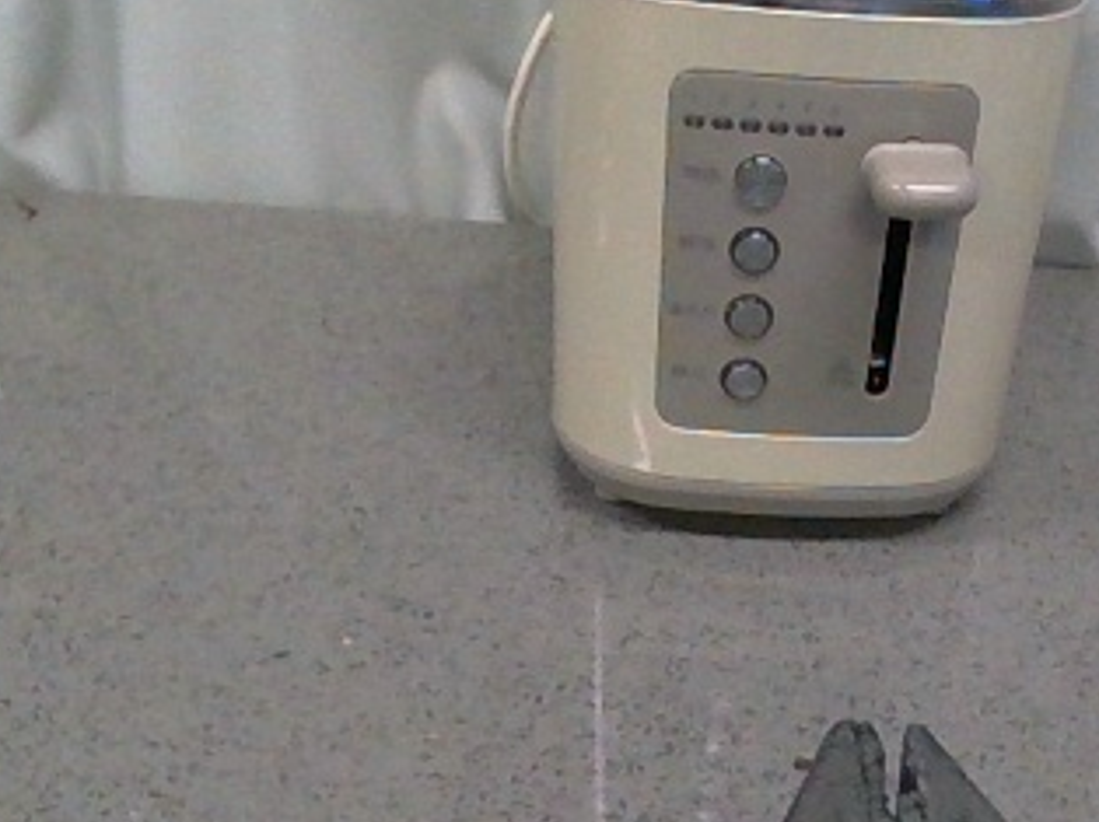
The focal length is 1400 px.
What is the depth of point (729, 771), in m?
0.379
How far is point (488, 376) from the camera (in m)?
0.561
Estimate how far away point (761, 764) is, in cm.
38.2
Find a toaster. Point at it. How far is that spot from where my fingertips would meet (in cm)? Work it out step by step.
Where the fingertips would meet: pixel (872, 767), depth ≈ 10.2 cm
Toaster: pixel (813, 29), depth ≈ 37.4 cm
Ahead = object depth - fingertip depth = 37.4 - 10.2 = 27.2 cm
Right of the fingertips ≈ 1.2 cm
Down from the fingertips ≈ -14.8 cm
Distance = sqrt(ahead^2 + right^2 + down^2) = sqrt(27.2^2 + 1.2^2 + (-14.8)^2) = 31.0 cm
